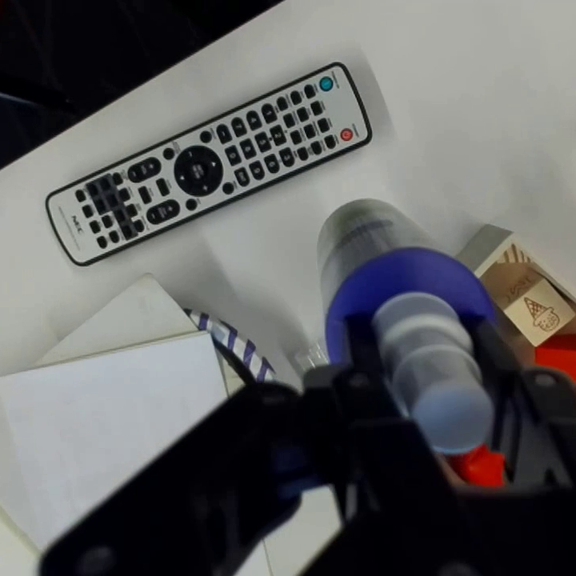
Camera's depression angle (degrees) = 80 deg
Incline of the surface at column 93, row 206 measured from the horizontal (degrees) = 2 deg
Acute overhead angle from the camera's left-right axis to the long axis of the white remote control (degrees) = 23 deg
